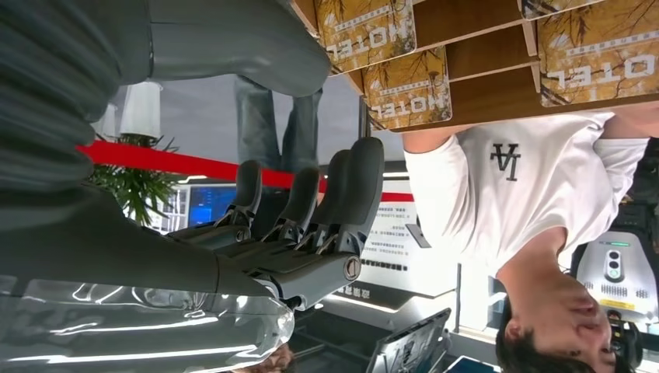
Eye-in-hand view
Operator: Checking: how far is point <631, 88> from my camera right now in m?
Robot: 0.141 meters.
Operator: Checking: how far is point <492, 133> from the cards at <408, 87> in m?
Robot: 0.573 meters.
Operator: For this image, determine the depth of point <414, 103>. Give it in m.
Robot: 0.195 meters.
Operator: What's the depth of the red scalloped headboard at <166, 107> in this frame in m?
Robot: Not found.
